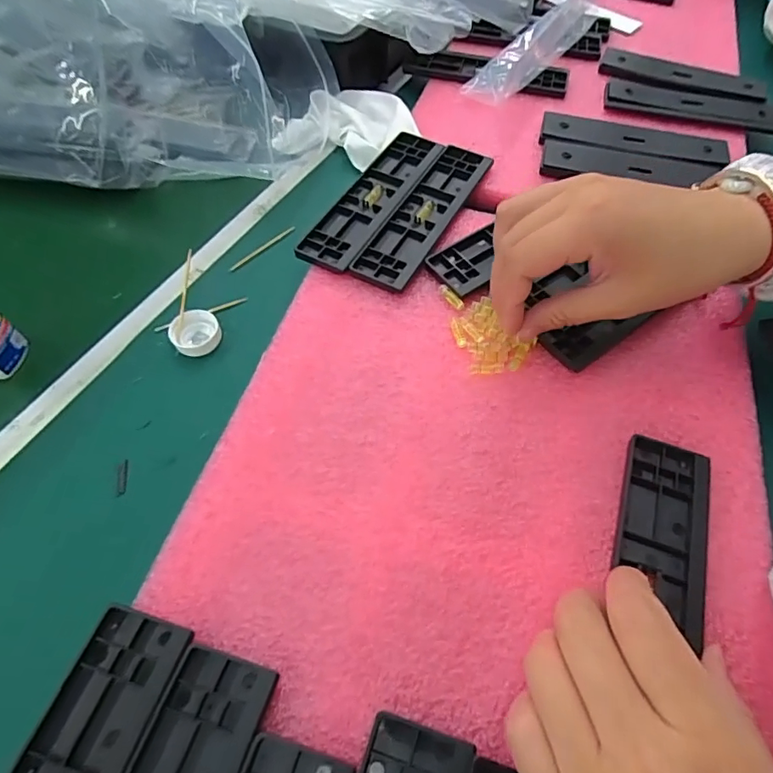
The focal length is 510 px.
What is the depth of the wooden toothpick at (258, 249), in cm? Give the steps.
Opposite edges: (229, 271), (294, 227)
Physical span ≈ 6.0 cm
Span in the image = √((294 - 229)² + (271 - 227)²) = 78 px
Distance from the camera = focal length × physical span / span in the image = 510 × 6.0 / 78 = 39.2 cm
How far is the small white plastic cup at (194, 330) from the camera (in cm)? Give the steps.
Opposite edges: (167, 333), (222, 333)
Physical span ≈ 3.7 cm
Span in the image = 222 - 167 = 55 px
Distance from the camera = focal length × physical span / span in the image = 510 × 3.7 / 55 = 34.3 cm
